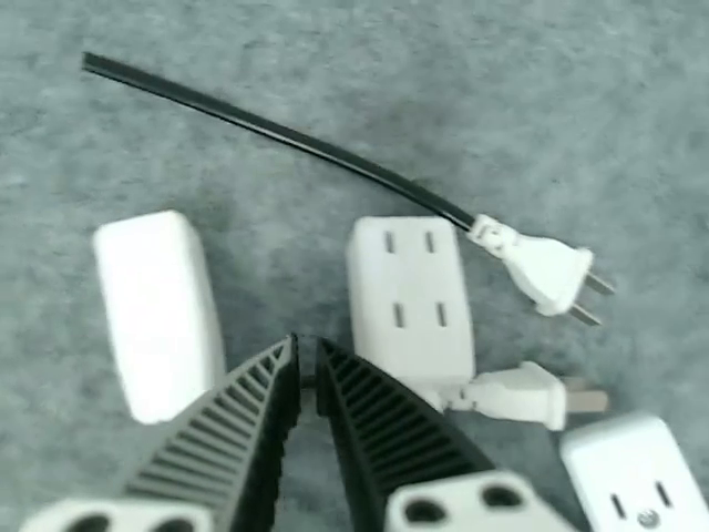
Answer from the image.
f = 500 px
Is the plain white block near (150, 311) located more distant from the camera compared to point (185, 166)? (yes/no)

No.

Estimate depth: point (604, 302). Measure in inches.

7.2

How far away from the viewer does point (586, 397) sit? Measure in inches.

6.4

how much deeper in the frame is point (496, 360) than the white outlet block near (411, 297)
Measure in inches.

1.2

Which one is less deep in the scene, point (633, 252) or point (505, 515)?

point (505, 515)

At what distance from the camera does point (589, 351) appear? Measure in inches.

7.0

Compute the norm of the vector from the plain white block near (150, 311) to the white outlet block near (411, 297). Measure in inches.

2.6

